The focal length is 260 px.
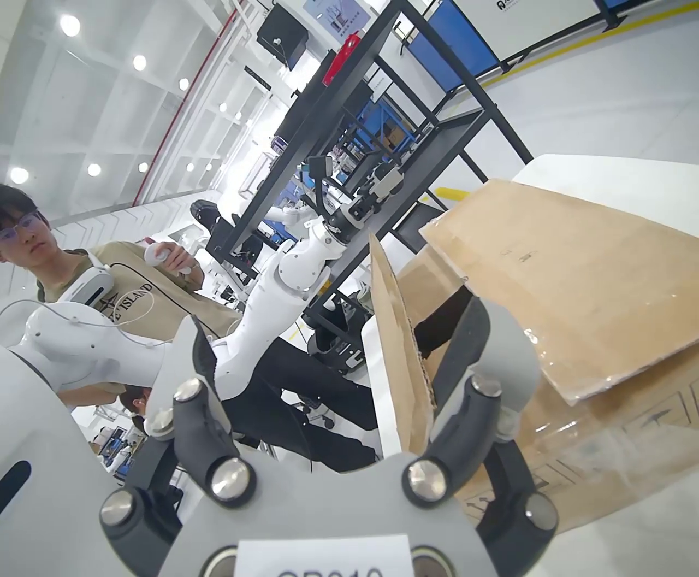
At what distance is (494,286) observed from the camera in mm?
222

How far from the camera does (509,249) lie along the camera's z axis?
23.6 cm

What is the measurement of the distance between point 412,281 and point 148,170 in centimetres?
574.9

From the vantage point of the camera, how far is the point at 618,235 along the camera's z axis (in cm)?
16.8

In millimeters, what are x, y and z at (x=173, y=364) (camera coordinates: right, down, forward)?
(-58, 26, 90)

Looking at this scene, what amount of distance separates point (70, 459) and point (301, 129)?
749 mm

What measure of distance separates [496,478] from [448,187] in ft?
7.807

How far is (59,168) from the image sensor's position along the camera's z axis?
3093 millimetres

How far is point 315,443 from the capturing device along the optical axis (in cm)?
101.6

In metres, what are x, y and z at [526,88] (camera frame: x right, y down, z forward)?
(1.617, -1.758, 2.167)

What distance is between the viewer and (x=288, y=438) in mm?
962

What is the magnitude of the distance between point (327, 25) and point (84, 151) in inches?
136.87

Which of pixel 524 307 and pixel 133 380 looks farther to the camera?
pixel 133 380

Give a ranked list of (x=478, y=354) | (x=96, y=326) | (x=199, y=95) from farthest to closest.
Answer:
(x=199, y=95), (x=96, y=326), (x=478, y=354)

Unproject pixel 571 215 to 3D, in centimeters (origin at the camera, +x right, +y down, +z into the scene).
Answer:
(18.8, -6.0, 20.8)

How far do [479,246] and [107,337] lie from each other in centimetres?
58.5

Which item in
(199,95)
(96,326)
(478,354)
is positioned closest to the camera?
(478,354)

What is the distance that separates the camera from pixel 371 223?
0.900 m

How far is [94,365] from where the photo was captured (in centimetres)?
43.2

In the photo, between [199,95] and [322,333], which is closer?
[322,333]

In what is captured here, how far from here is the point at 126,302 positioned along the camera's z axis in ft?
2.504

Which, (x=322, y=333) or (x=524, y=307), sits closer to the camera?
(x=524, y=307)

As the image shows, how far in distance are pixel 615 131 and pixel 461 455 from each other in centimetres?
194.7
